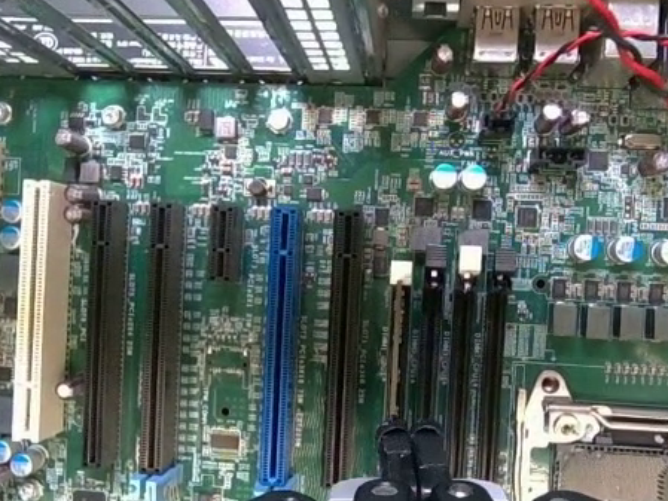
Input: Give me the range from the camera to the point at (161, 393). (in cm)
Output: 19.2 centimetres
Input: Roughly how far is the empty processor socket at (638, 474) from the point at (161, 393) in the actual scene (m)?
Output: 0.156 metres
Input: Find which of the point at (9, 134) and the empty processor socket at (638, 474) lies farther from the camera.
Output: the point at (9, 134)
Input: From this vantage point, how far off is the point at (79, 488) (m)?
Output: 0.203 metres
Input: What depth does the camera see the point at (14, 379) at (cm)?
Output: 19.2 centimetres
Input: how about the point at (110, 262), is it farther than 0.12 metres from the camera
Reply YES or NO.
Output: YES
